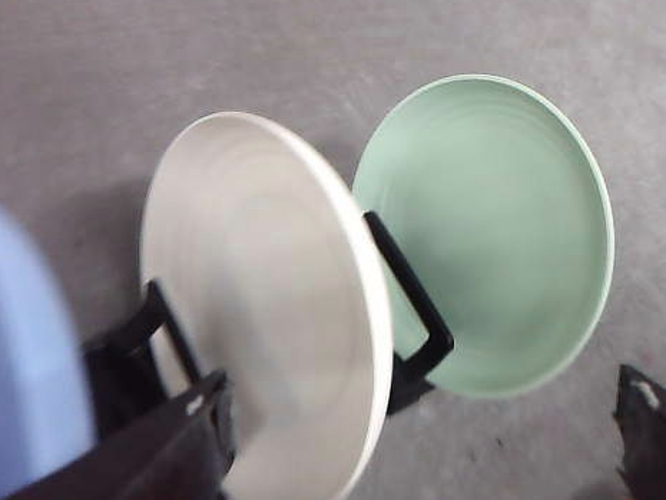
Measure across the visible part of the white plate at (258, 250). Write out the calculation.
True size ≈ 19.8 cm
Edge pixels: (201, 119), (349, 490)
Apparent size = √((349 - 201)² + (490 - 119)²) = 399 px
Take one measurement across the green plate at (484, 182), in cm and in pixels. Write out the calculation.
True size ≈ 19.5 cm
Edge pixels: (437, 82), (553, 374)
Apparent size = √((553 - 437)² + (374 - 82)²) = 314 px
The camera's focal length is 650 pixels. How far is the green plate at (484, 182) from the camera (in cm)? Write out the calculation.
Depth = focal length × true size / apparent size = 650 × 19.5 / 314 = 40.4 cm
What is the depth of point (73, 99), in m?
0.50
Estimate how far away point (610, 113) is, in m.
0.72
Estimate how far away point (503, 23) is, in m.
0.75
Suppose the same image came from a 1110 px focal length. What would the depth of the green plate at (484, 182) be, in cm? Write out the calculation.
Depth = focal length × true size / apparent size = 1110 × 19.5 / 314 = 68.9 cm
